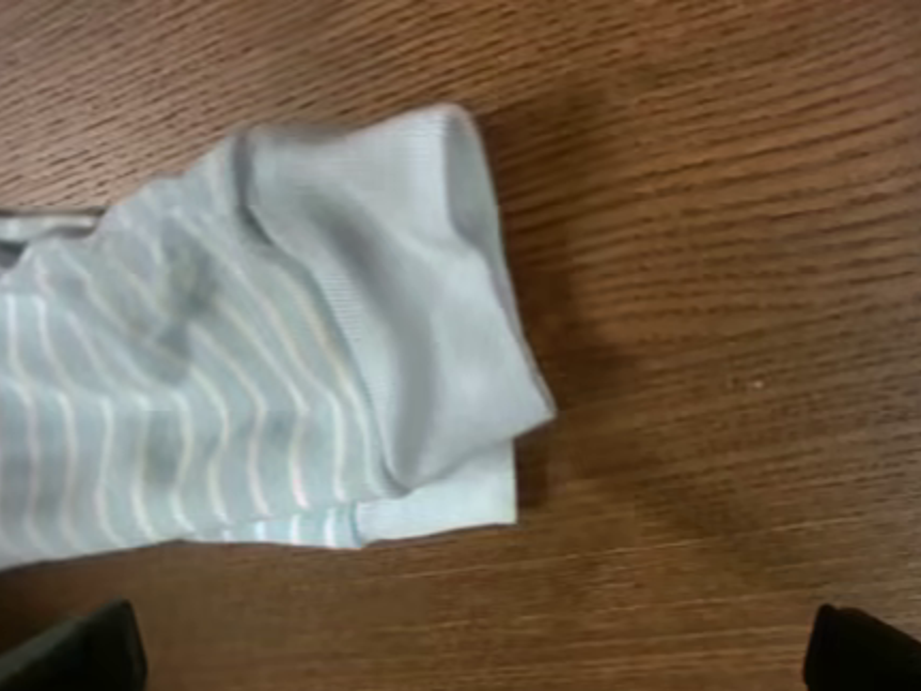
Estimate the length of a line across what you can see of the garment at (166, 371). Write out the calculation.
Real span: about 8.6 cm
Endpoints: (144, 186), (187, 538)
Span in the image = sqrt((187 - 144)^2 + (538 - 186)^2) = 355 px
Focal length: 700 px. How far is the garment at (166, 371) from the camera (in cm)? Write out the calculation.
Distance from the camera = focal length * real span / span in the image = 700 * 8.6 / 355 = 17.0 cm
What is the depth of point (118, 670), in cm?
8.8
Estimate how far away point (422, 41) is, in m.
0.134
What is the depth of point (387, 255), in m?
0.142
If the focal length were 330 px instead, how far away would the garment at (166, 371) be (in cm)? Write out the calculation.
Distance from the camera = focal length * real span / span in the image = 330 * 8.6 / 355 = 8.0 cm
